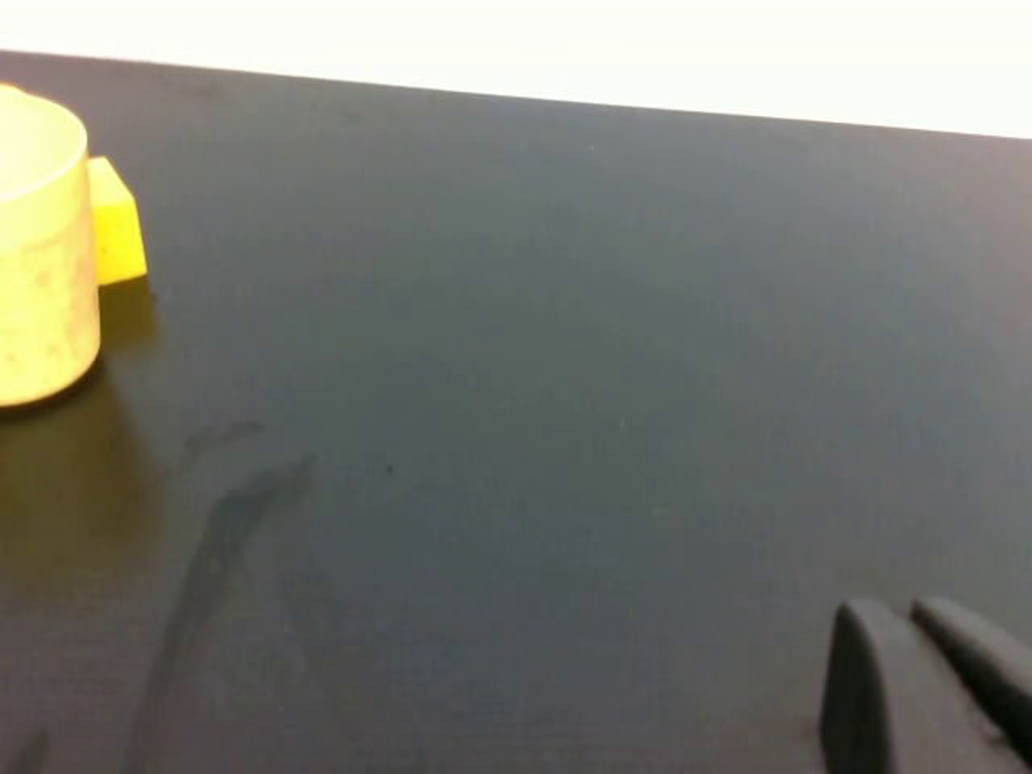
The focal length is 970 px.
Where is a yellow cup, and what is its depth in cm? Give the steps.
Position in the image: (41, 266)
Opposite edges: (49, 102), (49, 397)
Apparent span = 397 - 102 = 295 px
True span ≈ 10.3 cm
Depth = focal length × true span / apparent span = 970 × 10.3 / 295 = 33.9 cm
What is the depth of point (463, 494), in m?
0.331
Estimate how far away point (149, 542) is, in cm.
30.3
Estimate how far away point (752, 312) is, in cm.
43.0
